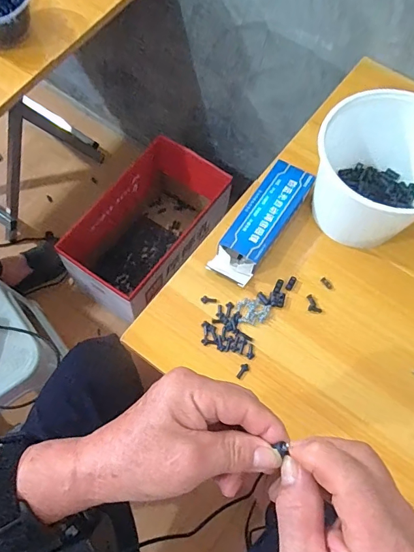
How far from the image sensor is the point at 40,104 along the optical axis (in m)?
1.205

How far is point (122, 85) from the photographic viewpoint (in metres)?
1.174

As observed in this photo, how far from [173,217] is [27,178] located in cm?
42.8

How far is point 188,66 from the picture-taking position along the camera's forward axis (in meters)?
1.003

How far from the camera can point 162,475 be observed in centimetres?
22.0

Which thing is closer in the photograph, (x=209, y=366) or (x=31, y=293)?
(x=209, y=366)

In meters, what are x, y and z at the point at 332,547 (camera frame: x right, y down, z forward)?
(0.067, 0.145, 0.212)

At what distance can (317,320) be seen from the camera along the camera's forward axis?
0.531 meters

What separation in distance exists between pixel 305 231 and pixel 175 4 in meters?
0.586

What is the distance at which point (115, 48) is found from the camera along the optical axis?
109.6 cm

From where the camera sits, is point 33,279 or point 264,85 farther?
point 33,279

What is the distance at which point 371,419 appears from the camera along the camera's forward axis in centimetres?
48.2

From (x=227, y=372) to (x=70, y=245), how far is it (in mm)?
602

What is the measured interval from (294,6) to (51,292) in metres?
0.786

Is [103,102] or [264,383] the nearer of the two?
[264,383]

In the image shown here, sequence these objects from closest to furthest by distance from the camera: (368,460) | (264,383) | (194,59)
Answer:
(368,460)
(264,383)
(194,59)

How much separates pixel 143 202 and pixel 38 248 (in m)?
0.300

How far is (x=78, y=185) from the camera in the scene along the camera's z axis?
125.6cm

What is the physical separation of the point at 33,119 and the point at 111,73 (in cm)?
24.9

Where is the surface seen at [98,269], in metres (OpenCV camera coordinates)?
(-0.282, -0.013, 1.083)

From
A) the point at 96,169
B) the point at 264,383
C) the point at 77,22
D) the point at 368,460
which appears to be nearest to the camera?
the point at 368,460

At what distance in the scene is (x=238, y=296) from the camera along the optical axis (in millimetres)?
541

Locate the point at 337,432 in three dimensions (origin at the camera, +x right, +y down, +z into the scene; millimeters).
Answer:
(150, 182, 474)
